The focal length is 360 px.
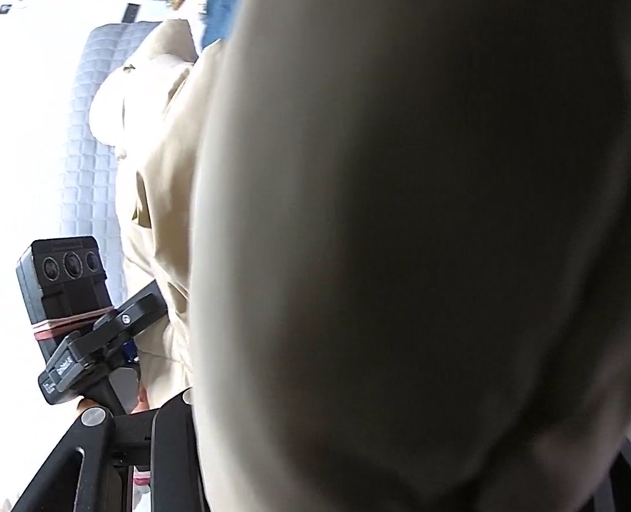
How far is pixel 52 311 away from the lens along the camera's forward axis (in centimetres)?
21.2

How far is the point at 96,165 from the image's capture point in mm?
1325

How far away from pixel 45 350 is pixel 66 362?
0.03m

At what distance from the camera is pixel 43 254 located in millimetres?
225

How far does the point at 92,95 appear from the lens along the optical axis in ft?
4.32

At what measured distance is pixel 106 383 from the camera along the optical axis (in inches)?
9.12

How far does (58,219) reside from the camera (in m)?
1.24

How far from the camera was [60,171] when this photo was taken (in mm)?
1264

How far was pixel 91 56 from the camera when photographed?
133.7 cm

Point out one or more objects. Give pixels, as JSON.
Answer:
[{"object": "jacket", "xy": [440, 200]}]

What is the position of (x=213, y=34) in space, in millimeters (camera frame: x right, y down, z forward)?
(-229, -471, 644)

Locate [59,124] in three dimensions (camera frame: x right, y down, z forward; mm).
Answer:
(-1247, -605, 1313)
